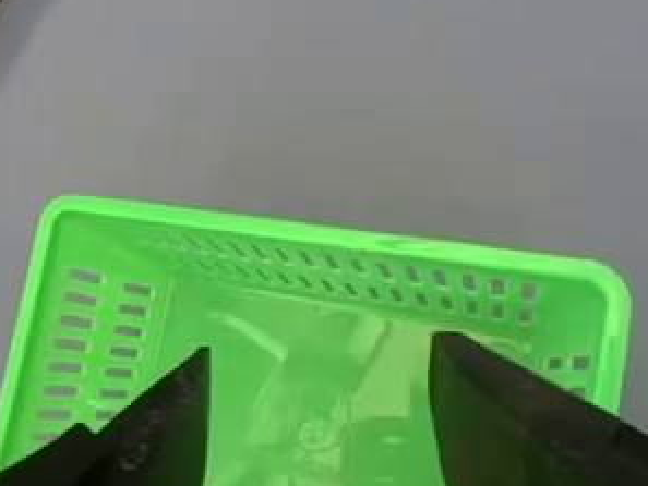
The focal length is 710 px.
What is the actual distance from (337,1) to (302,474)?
6.34 inches

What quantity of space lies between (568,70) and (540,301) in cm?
8.7

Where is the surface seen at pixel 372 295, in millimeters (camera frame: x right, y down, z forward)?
(13, 15, 209)

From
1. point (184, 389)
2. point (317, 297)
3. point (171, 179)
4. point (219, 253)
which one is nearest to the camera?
point (184, 389)

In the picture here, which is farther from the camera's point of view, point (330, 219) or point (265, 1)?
point (265, 1)

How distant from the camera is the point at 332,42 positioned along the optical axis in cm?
24.9

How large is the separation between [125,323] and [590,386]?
0.458ft

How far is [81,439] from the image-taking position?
68mm

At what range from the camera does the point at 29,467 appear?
0.06 m

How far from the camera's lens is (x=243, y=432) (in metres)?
0.23

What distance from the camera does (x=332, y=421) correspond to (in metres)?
0.22

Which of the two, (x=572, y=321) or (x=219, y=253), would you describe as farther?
(x=219, y=253)

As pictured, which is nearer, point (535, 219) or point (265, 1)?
point (535, 219)

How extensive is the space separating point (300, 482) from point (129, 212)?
9.9 centimetres

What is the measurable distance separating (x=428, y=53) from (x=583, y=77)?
0.05m

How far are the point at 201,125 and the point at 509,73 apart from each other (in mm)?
106

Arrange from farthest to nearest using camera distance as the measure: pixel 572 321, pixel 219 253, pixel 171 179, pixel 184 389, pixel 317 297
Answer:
pixel 171 179
pixel 317 297
pixel 219 253
pixel 572 321
pixel 184 389

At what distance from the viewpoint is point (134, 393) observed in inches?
9.12

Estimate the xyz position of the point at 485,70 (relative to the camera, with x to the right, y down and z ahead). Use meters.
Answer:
(0.051, -0.055, 0.233)

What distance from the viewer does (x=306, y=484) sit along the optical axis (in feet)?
0.72

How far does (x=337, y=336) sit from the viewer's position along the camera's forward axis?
0.740 ft

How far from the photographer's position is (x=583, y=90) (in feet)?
0.74

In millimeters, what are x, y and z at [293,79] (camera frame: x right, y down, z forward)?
(-12, -58, 250)
